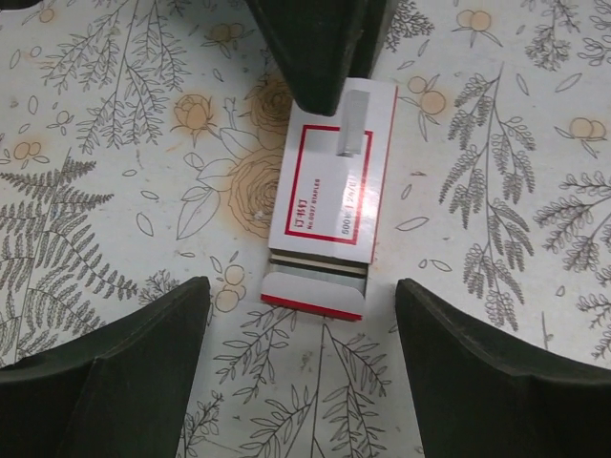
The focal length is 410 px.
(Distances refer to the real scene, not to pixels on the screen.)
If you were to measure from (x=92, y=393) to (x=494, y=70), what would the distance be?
0.187 m

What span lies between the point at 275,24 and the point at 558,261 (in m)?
0.131

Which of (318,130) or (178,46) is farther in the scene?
(178,46)

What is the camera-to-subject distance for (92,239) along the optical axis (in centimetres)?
17.5

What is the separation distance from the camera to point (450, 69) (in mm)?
179

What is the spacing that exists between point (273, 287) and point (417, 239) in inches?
2.31

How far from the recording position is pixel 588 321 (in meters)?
0.144

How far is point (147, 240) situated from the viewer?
0.565 ft

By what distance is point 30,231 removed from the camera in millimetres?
180

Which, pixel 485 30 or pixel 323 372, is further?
pixel 485 30

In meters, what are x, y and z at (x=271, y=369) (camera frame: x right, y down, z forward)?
(-0.012, 0.052, 0.152)

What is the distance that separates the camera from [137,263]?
17.0 centimetres

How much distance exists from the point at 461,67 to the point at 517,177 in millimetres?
56

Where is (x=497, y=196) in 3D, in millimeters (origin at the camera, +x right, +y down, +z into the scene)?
(76, -13, 161)

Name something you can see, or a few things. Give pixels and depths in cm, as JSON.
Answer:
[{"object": "white-and-red box", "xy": [327, 191], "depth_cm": 14.5}, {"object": "floral mat", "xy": [571, 239], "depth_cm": 15.3}, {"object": "staples", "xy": [352, 119], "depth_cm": 15.1}]

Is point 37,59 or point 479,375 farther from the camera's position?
point 37,59

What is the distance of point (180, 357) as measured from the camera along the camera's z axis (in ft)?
0.383

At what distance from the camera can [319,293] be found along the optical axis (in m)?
0.147
